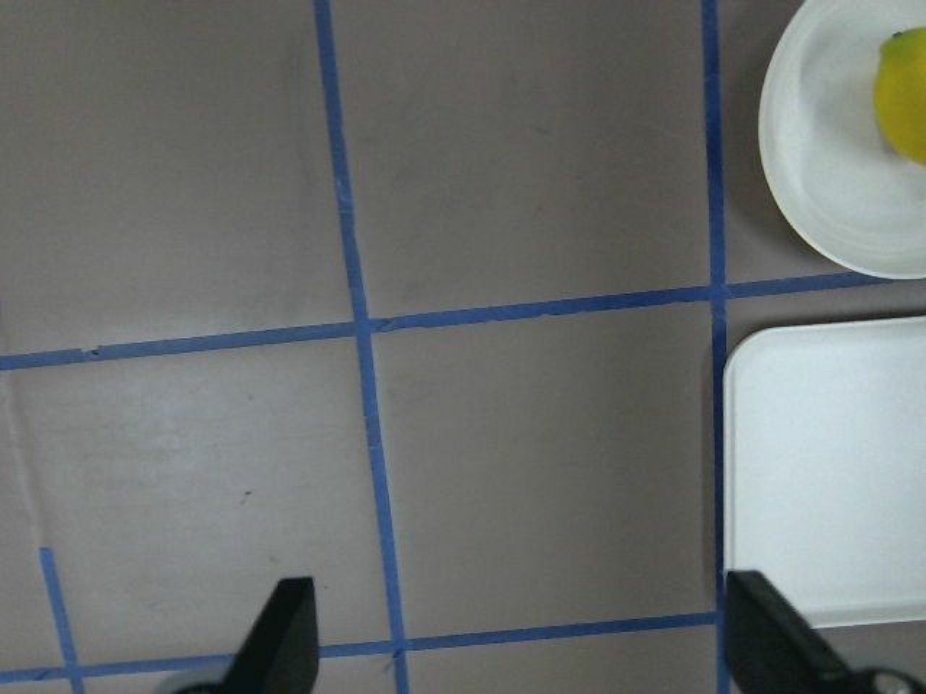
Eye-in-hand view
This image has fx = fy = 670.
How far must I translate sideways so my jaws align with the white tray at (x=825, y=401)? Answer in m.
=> 0.235 m right, more or less.
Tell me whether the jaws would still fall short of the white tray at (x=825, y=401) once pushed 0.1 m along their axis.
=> Yes
